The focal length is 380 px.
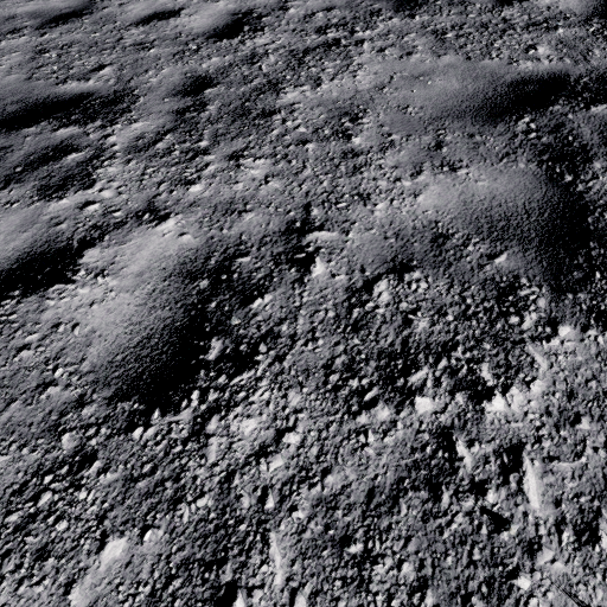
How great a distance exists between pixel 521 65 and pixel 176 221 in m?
3.42

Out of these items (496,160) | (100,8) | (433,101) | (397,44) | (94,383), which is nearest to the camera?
(94,383)

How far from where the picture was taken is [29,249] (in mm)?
2102

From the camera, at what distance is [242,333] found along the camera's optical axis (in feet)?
5.85

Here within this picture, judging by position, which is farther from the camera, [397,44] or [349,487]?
[397,44]

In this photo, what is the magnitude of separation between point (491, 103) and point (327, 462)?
3143 mm

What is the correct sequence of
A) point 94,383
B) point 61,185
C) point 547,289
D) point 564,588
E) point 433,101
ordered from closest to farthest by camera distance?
point 564,588
point 94,383
point 547,289
point 61,185
point 433,101

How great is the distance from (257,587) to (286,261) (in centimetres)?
147

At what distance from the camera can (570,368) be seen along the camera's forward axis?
5.64 ft

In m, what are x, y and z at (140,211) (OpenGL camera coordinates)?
(-1.02, 0.56, -2.33)

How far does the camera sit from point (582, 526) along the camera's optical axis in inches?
52.3

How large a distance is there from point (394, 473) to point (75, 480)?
120 cm

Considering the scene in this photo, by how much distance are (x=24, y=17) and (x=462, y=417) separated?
253 inches

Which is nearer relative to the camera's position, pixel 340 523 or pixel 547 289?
pixel 340 523

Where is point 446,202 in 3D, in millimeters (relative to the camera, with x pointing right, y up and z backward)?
(867, 613, -2438)

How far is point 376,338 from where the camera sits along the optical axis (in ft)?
5.88

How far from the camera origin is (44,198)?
2.40 metres

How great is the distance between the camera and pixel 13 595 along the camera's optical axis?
1116 mm

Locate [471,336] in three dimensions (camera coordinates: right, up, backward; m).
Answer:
(0.77, -0.16, -1.82)

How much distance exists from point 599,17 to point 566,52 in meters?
1.10

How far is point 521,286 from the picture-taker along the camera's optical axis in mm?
2013

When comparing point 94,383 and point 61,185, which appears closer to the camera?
point 94,383

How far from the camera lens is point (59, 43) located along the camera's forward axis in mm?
4106
